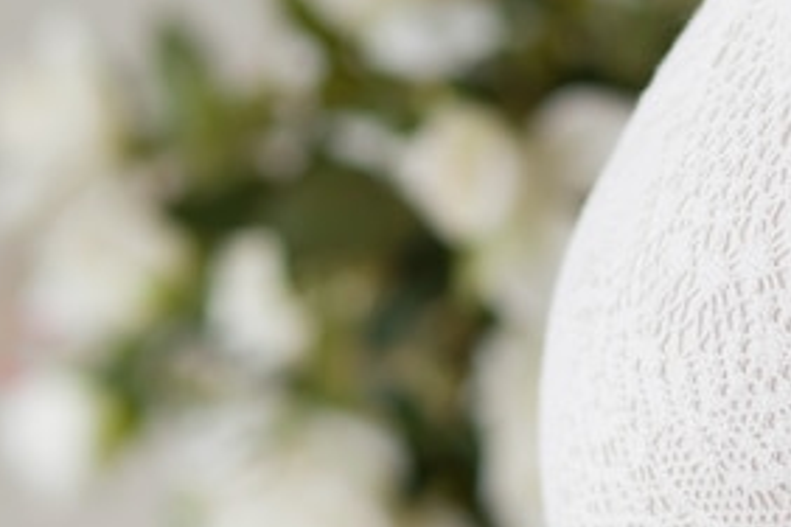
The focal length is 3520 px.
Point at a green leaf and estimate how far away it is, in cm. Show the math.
Position in the image: (340, 220)
Opposite edges: (270, 214), (422, 225)
Span in the image = √((422 − 270)² + (225 − 214)²) = 152 px
True span ≈ 6.5 cm
Distance = focal length × true span / span in the image = 3520 × 6.5 / 152 = 150.5 cm
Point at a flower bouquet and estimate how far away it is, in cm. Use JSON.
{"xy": [340, 270], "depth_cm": 149.9}
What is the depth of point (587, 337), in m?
1.019
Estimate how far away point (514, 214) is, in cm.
143.6
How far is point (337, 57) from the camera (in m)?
1.506
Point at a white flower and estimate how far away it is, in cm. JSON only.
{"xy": [307, 517], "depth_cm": 148.8}
